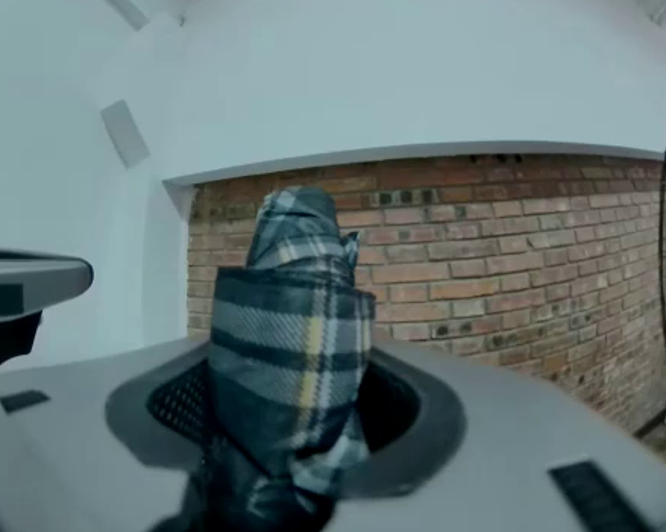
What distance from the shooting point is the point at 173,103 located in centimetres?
61.0

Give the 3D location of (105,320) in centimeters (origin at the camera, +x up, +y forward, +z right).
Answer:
(-23.0, 54.9, -74.0)

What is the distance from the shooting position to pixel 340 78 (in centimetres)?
57.4

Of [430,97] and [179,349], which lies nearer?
[179,349]

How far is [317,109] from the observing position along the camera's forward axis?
22.93 inches

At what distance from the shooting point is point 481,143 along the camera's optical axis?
0.57 meters

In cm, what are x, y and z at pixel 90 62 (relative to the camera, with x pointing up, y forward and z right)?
(66.7, 30.2, -80.6)

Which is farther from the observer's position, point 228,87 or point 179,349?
point 228,87

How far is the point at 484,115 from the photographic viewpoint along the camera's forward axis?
0.55 m

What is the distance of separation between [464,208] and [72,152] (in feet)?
4.19

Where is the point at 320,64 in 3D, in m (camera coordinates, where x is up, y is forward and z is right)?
(0.652, 0.575, -0.009)

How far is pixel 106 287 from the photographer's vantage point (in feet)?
1.82

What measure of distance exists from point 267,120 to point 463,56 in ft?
2.32

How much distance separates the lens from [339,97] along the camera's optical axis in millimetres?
577

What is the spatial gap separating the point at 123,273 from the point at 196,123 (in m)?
0.60

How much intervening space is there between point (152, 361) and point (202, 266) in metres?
0.82

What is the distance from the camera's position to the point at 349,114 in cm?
57.7

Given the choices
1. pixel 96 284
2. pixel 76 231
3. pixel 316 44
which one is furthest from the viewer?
pixel 316 44

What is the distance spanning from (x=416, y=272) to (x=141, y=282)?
86.3 centimetres

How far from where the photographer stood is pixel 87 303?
483 millimetres

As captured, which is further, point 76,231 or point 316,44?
point 316,44

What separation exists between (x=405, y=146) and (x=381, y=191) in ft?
0.57

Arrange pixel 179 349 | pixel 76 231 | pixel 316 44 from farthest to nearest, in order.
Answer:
1. pixel 316 44
2. pixel 76 231
3. pixel 179 349
